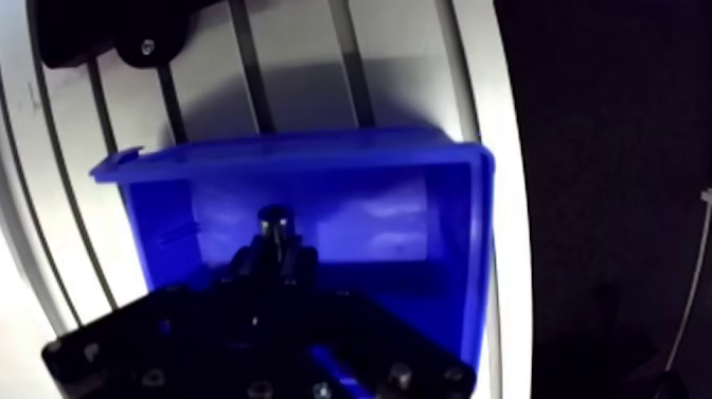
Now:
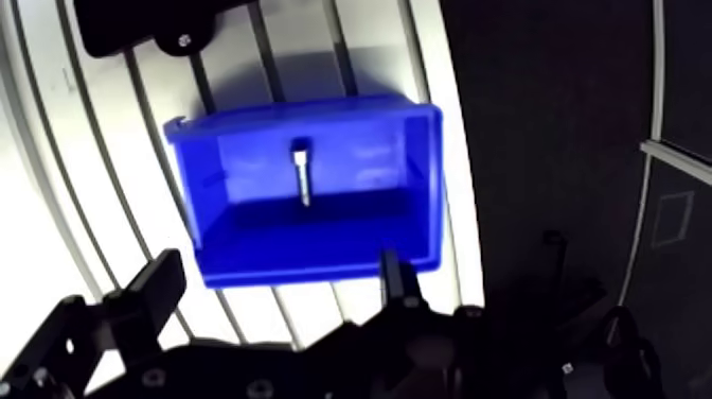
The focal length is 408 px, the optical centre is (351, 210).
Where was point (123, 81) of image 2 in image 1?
[85, 97]
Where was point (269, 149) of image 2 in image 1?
[249, 195]
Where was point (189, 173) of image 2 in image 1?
[142, 222]
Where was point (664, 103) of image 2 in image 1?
out of view
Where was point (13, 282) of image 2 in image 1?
out of view
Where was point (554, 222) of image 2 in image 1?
[608, 276]
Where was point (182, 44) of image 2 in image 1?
[145, 51]
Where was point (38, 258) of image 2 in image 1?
[8, 291]
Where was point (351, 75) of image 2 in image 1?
[366, 99]
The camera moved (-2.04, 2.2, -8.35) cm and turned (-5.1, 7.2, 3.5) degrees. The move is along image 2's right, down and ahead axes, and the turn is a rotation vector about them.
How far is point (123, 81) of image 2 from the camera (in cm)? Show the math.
In image 1: (85, 97)
Lens distortion: too large to triangulate
Estimated depth ≈ 25.8 cm
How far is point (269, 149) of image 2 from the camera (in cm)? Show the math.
In image 1: (249, 195)
Lens distortion: small
Corrected for the turn = (249, 195) rotated by (5.1, -7.2, -3.5) degrees = (190, 165)
Disparity in x = 190 - 269 = -79 px
Pixels from centre = 190 - 351 = -161 px
Depth = (focal length · move right - pixels from centre · move ahead) / disparity = (408 · (-2.04) - (-161) · (-8.35)) / (-79) = (-832.32 - 1344.35) / (-79) = -2176.67 / (-79) = 27.6 cm
